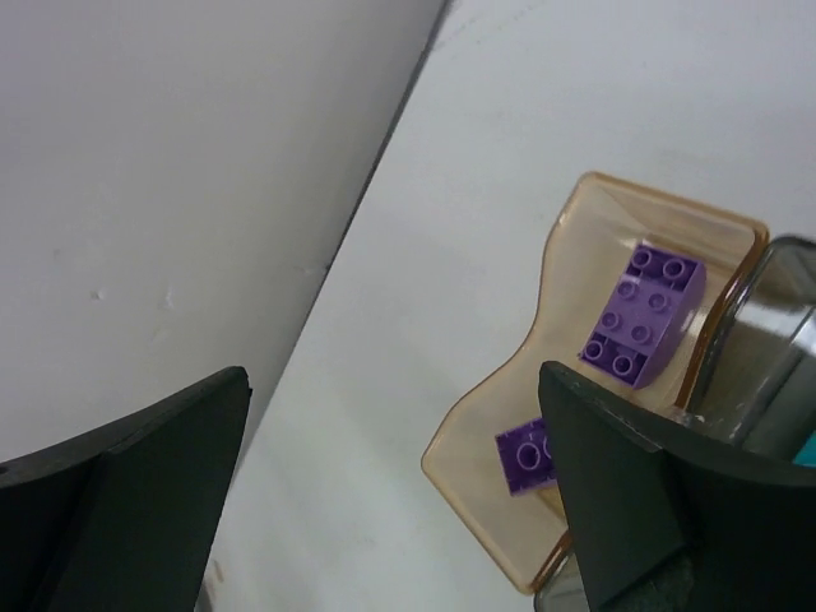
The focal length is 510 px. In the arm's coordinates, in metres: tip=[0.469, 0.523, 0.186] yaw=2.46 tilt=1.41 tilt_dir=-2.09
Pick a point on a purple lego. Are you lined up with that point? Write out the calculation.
Purple lego: at (655, 298)
Where the gripper would land if lowered straight down: (622, 444)
Gap right in the image ~ 0.040 m
Gap up in the image ~ 0.054 m
Image right, in the arm's axes = (cos(yaw), sin(yaw)) = (cos(2.46), sin(2.46)) = (-0.777, 0.630)
Image up, in the arm's axes = (-sin(yaw), cos(yaw)) = (-0.630, -0.777)
Move = gap right * image right + gap up * image up = 0.040 * (-0.777, 0.630) + 0.054 * (-0.630, -0.777) = (-0.065, -0.017) m
New position = tip + move = (0.469, 0.523) + (-0.065, -0.017) = (0.404, 0.506) m
Distance to move = sqrt((-0.065)**2 + (-0.017)**2) = 0.067 m
Lined up (within 0.02 m)? 0.067 >= 0.02, so no
